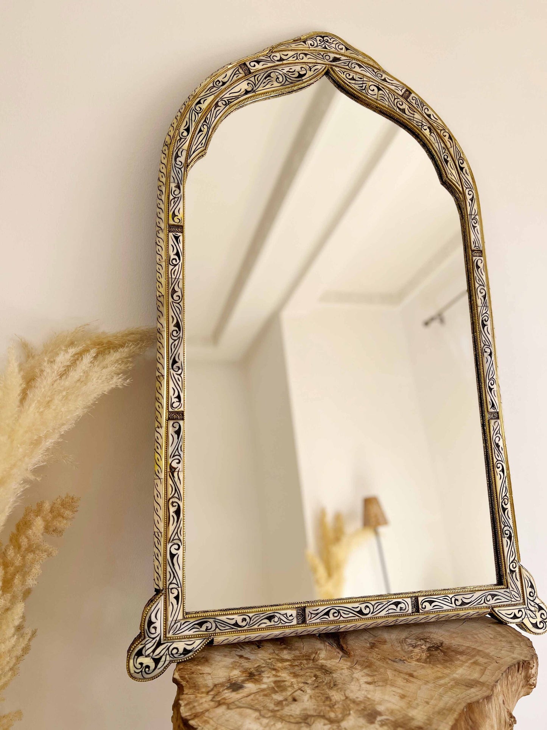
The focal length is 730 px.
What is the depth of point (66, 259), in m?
1.017
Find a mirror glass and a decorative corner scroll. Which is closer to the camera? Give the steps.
Mirror glass: pixel (327, 363), depth ≈ 102.6 cm
Decorative corner scroll: pixel (155, 647), depth ≈ 83.6 cm
Comparison: 83.6 < 102.6
Closer to the camera: decorative corner scroll
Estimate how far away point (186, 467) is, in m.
0.920
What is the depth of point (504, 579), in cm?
100.3
